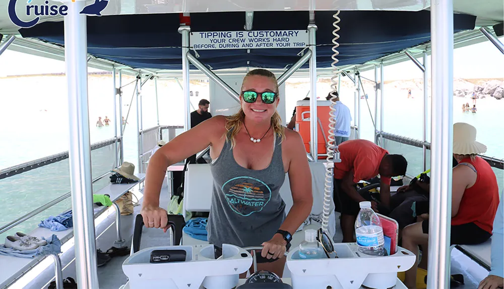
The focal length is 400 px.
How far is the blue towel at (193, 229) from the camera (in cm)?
318.0
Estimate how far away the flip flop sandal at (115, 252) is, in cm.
457.0
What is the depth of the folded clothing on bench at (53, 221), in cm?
382.8
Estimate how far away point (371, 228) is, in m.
1.180
